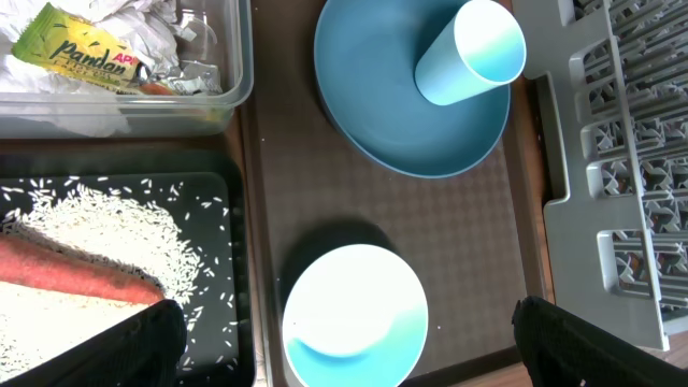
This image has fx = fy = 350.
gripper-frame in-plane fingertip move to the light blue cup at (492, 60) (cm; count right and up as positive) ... (13.8, 4.1)
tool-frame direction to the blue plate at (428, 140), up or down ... down
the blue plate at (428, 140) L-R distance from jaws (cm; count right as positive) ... 8.4
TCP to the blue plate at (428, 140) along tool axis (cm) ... 27.7
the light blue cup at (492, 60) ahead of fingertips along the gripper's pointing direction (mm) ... 278
